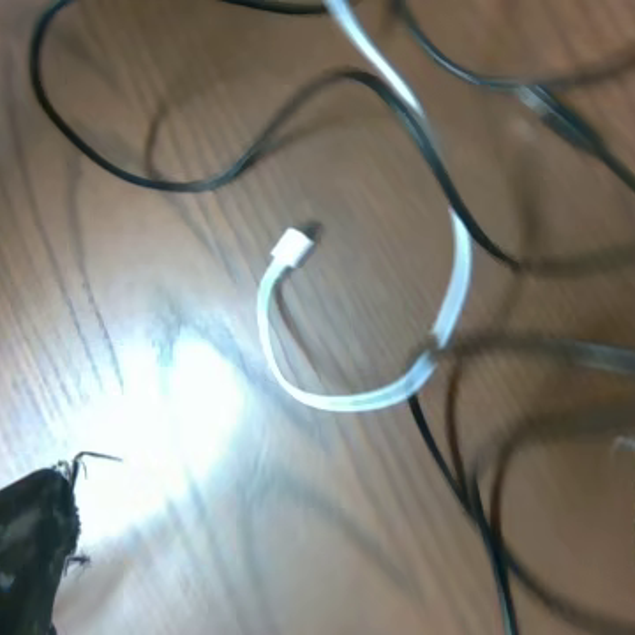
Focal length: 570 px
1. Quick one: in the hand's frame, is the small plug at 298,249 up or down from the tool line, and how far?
down 21 millimetres
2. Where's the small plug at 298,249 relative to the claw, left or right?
left
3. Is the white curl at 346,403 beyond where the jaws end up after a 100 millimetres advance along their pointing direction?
yes
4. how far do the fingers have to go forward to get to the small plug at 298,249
210 millimetres
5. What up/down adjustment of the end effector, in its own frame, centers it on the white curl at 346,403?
down 88 millimetres
